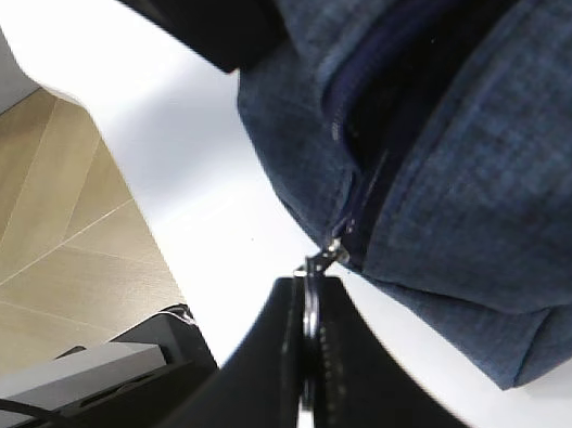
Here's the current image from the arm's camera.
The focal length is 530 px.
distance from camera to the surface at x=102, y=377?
Approximately 771 millimetres.

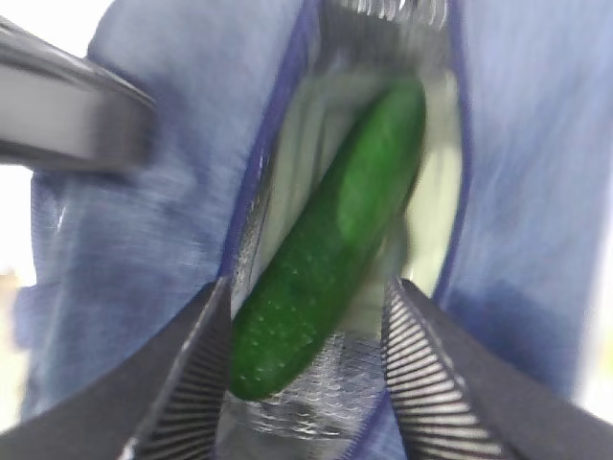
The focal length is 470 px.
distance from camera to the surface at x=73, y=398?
Approximately 71 millimetres.

